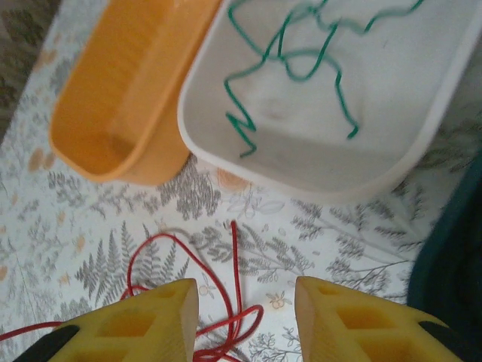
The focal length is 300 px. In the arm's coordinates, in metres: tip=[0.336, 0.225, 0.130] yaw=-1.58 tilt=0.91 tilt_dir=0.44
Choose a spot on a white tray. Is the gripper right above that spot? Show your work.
White tray: pixel (316, 177)
Going straight down, the gripper lands at: (335, 289)
Gap right in the image ≈ -0.004 m
Gap up in the image ≈ 0.076 m
Image right, in the arm's axes = (cos(yaw), sin(yaw)) = (cos(-1.58), sin(-1.58)) = (-0.009, -1.000)
Image up, in the arm's axes = (-sin(yaw), cos(yaw)) = (1.000, -0.009)
Move = gap right * image right + gap up * image up = -0.004 * (-0.009, -1.000) + 0.076 * (1.000, -0.009) = (0.076, 0.003) m
Goal = tip + move = (0.336, 0.225) + (0.076, 0.003) = (0.412, 0.228) m
Distance to move = sqrt(0.076^2 + 0.003^2) = 0.076 m
Lined up (within 0.02 m)? 0.076 >= 0.02, so no
